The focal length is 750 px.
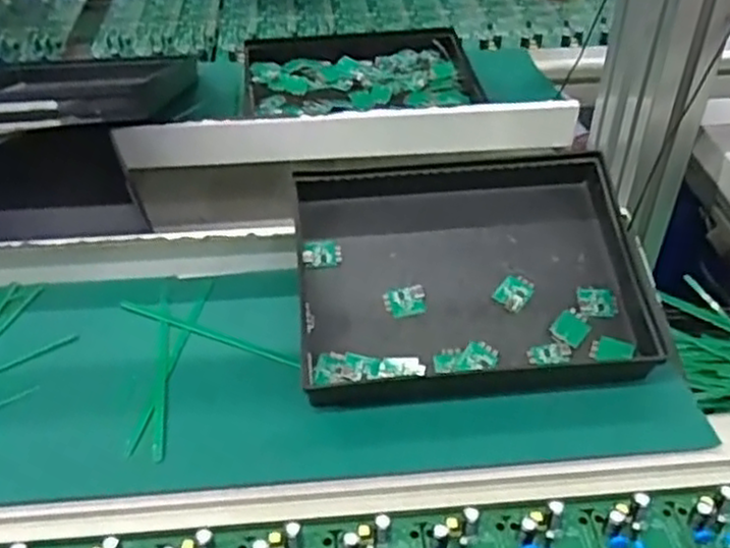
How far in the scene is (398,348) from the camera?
1.620 feet

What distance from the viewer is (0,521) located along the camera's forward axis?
420 mm

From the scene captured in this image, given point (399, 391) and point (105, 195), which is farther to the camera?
point (105, 195)

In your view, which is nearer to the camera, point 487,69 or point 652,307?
point 652,307

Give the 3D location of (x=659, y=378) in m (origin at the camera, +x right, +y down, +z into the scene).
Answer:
(0.188, 0.067, 0.482)

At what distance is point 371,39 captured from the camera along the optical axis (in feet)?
2.724

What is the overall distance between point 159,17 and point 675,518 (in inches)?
33.11

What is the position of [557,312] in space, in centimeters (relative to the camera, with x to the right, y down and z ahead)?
(13.0, 2.6, 51.0)

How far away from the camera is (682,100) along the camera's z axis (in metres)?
0.529

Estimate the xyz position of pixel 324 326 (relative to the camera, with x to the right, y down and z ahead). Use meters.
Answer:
(-0.027, 0.035, 0.499)

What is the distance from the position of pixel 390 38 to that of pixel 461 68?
3.76 inches

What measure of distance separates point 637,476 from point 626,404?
5.1 cm

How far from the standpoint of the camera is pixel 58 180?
2.085 ft

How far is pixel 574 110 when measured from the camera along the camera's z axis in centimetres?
69.5

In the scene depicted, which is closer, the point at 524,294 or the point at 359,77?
the point at 524,294

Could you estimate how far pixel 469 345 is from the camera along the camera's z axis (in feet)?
1.609

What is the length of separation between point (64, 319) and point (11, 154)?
0.162 m

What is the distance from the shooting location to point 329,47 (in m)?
0.823

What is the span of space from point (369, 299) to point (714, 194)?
0.626 metres

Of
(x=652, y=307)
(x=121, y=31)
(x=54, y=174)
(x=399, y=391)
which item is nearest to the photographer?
(x=399, y=391)

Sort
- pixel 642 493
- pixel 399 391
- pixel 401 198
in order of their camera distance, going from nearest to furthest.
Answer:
pixel 642 493
pixel 399 391
pixel 401 198

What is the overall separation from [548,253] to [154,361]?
0.283m

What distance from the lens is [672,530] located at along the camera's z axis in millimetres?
420
